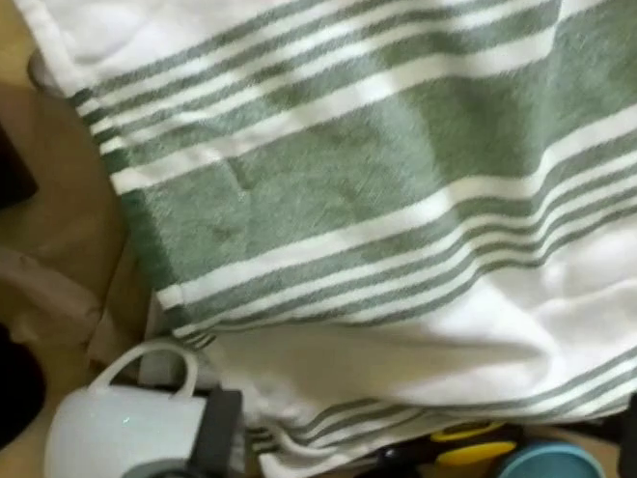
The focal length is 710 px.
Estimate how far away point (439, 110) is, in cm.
37.4
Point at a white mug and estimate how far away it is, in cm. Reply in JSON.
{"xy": [122, 427], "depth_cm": 40.8}
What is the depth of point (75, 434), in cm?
40.6
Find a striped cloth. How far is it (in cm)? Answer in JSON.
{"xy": [504, 205], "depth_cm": 39.0}
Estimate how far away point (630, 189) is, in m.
0.393
